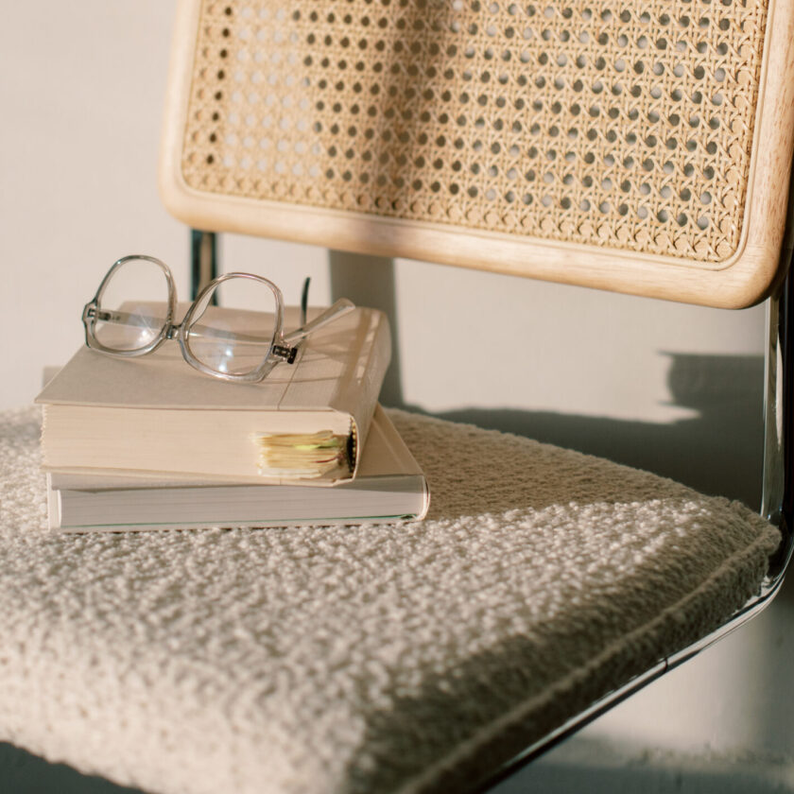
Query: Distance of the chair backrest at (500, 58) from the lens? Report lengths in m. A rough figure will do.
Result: The depth is 1.02 m.
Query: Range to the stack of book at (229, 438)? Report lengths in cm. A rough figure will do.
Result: The camera is 80 cm from the stack of book at (229, 438).
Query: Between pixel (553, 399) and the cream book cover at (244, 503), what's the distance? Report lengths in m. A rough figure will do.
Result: Roughly 0.48 m in a straight line.
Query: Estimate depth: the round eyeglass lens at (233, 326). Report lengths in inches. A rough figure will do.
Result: That's 36 in.
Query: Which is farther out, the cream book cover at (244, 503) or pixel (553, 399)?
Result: Pixel (553, 399) is deeper.
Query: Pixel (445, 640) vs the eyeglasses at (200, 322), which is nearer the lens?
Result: That would be pixel (445, 640).
